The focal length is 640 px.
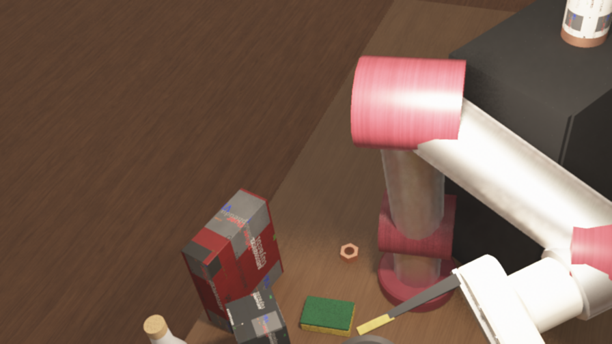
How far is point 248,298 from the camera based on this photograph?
955 mm

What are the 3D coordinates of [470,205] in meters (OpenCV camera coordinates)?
(0.276, 0.056, 1.068)

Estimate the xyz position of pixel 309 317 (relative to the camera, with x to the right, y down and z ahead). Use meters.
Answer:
(0.007, 0.255, 1.118)

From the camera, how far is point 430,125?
0.68m

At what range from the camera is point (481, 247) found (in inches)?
43.64

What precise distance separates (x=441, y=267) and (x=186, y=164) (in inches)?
59.03

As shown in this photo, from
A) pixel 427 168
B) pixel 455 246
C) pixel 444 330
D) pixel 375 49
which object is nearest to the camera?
pixel 427 168

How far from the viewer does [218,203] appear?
2294mm

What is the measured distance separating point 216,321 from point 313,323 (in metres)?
0.18

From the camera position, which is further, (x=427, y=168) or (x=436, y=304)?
(x=436, y=304)

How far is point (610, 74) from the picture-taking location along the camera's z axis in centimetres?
84.4

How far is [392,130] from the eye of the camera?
69.9 centimetres

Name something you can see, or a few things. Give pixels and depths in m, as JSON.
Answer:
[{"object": "box", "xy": [233, 255], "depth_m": 1.050}, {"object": "nut", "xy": [348, 250], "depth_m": 1.235}, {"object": "sponge", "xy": [328, 316], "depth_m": 1.115}]

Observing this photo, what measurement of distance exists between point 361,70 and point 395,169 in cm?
16.1

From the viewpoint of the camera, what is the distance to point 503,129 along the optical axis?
2.290 ft

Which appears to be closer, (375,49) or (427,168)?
(427,168)

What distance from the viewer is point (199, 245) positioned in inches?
40.27

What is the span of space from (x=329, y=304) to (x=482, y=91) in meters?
0.47
